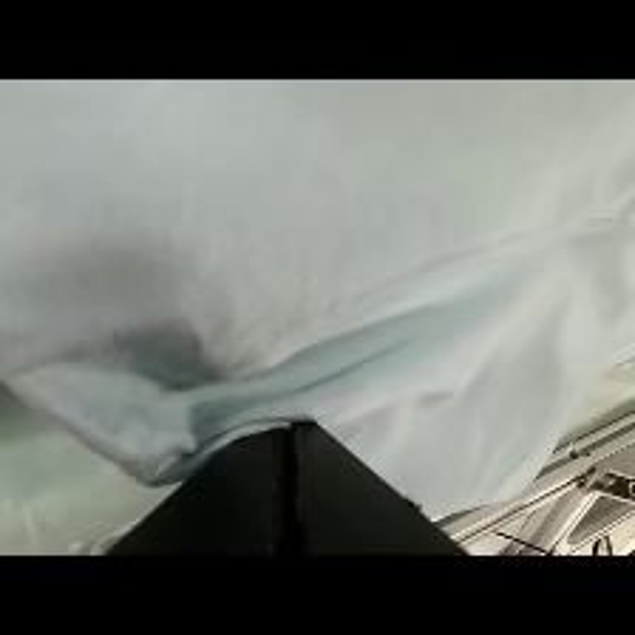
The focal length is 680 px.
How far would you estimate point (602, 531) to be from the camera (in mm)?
432

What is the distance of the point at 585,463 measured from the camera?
0.313 meters

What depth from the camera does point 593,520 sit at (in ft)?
1.364
